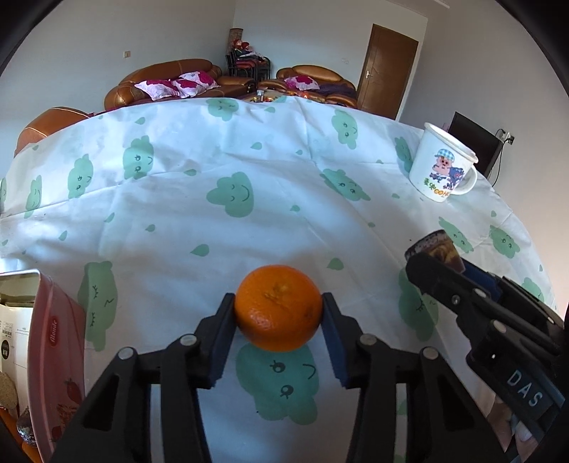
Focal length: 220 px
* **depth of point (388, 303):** 5.5 in
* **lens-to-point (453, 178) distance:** 8.8 in
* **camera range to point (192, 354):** 2.7 in
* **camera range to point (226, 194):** 7.8 in
